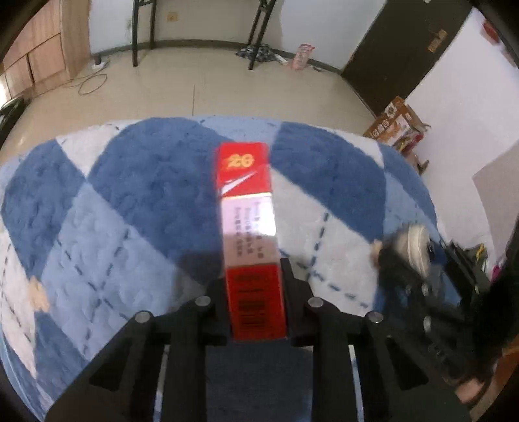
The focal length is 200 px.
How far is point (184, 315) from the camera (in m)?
0.07
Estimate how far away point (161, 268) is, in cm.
10.8
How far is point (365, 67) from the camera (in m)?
1.33
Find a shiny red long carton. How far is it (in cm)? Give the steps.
Position in the image: (251, 254)
Endpoints: (223, 243), (276, 238)
Span in the image = √((276 - 223)² + (243 - 238)²) = 53 px
Real span ≈ 2.2 cm
Depth = focal length · real span / span in the image = 200 · 2.2 / 53 = 8.3 cm
